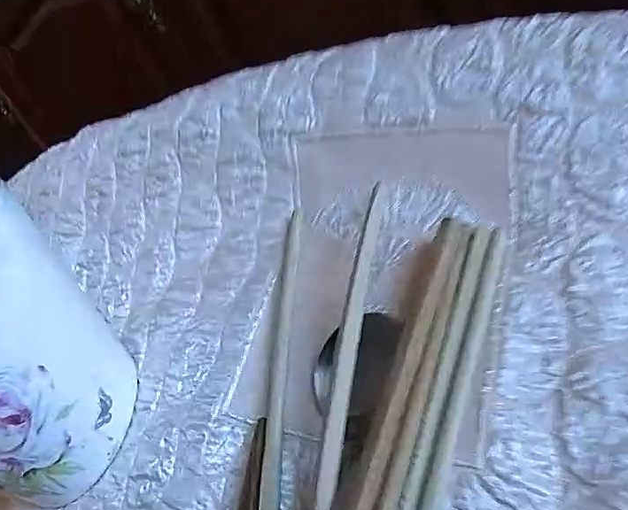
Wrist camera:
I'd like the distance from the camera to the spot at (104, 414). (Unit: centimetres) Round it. About 22 centimetres.
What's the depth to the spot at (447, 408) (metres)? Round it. 0.16 metres, roughly.
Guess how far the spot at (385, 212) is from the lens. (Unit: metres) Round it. Somewhere near 0.22 metres.
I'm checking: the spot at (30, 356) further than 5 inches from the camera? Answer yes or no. Yes.
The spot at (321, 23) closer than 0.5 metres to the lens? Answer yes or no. No.
